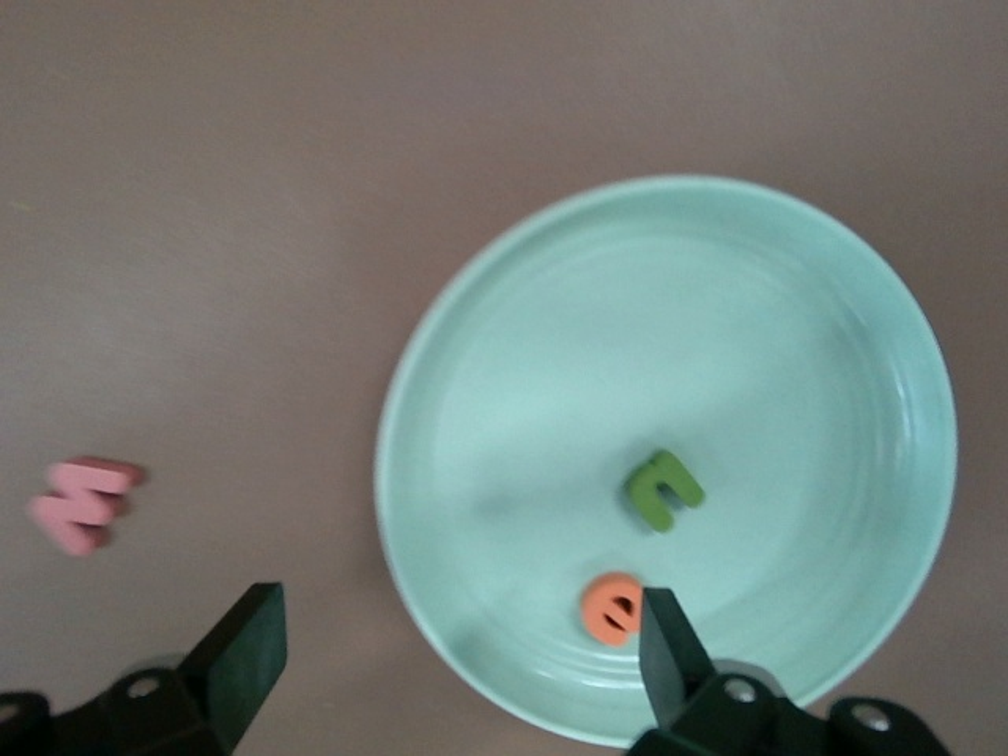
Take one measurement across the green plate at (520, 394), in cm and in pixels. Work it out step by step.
True span ≈ 19.6 cm
Edges: (378, 521), (951, 388)
Apparent span = √((951 − 378)² + (521 − 388)²) = 588 px
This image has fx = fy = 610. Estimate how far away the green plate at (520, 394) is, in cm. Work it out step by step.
Distance = focal length × true span / apparent span = 610 × 19.6 / 588 = 20.3 cm
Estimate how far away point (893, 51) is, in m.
0.211
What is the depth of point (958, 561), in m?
0.239
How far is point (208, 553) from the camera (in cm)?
22.5
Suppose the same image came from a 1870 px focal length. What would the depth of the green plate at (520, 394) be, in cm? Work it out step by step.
Distance = focal length × true span / apparent span = 1870 × 19.6 / 588 = 62.3 cm
